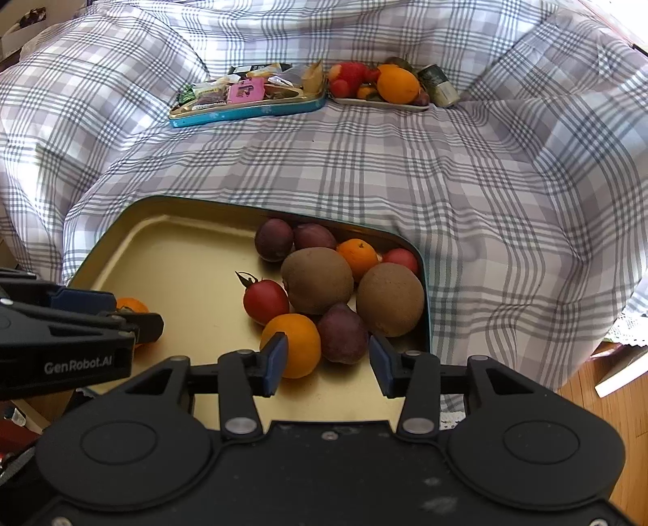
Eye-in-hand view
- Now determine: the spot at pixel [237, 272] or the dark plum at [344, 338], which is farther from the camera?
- the spot at pixel [237, 272]
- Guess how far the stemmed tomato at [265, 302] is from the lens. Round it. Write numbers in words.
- twenty-three centimetres
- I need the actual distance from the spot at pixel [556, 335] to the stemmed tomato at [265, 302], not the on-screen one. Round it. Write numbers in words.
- thirty-one centimetres
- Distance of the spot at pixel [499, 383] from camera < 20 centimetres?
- yes
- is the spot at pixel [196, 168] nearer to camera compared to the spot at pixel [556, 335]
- no
